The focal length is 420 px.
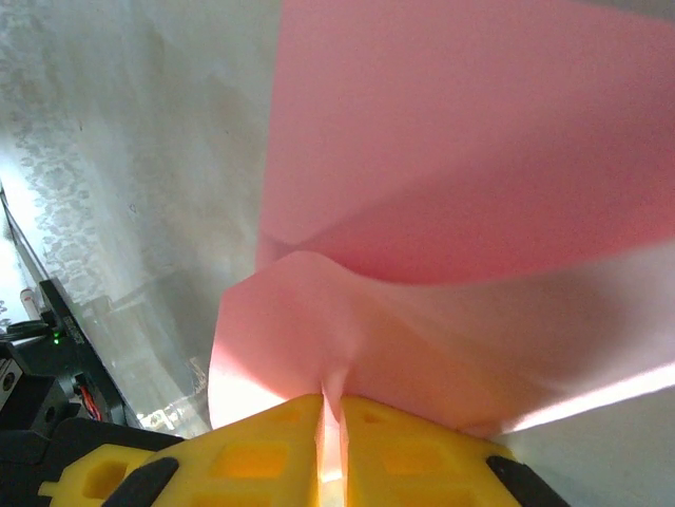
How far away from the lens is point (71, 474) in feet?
0.379

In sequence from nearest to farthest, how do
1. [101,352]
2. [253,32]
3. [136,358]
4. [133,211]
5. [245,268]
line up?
[253,32]
[245,268]
[133,211]
[136,358]
[101,352]

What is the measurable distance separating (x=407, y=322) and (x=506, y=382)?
1.8cm

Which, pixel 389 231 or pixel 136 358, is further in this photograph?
pixel 136 358

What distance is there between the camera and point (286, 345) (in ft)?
0.324

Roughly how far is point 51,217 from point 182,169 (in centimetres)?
25.7

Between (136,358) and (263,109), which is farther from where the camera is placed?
(136,358)

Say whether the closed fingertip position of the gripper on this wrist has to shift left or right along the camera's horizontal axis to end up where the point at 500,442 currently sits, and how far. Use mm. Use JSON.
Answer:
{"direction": "right", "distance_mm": 26}

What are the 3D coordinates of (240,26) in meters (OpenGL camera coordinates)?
(-0.020, 0.048, -0.085)

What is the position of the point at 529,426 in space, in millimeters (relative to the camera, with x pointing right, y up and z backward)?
(29, -25, -61)

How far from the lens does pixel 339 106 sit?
72mm

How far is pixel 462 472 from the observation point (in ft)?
0.199

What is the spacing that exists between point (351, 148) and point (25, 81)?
0.895 feet

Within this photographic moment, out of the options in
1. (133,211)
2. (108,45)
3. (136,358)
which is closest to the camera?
(108,45)

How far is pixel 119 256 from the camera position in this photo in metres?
0.203

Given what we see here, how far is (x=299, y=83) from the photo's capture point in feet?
0.254

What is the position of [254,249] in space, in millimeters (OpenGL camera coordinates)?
(-21, 2, -106)

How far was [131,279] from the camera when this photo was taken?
0.650 ft

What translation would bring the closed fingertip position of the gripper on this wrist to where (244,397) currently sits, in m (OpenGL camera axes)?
(-0.028, -0.005, -0.026)

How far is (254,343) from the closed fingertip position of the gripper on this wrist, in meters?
0.030

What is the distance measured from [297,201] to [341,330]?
28mm

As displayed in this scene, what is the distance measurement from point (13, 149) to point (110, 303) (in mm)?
222

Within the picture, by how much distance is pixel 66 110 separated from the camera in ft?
0.654

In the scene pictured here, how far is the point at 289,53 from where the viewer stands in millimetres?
77

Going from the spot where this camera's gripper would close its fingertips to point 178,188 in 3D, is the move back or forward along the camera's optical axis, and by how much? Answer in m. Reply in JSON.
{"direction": "forward", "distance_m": 0.036}

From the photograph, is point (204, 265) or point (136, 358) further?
point (136, 358)

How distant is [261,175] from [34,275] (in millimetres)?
532
